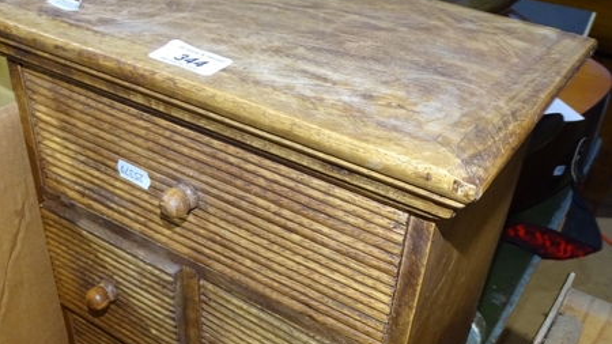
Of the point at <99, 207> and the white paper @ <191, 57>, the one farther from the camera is the point at <99, 207>.
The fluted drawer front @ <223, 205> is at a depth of 73.8 centimetres.
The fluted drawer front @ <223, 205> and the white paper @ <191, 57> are 10.4 centimetres apart.
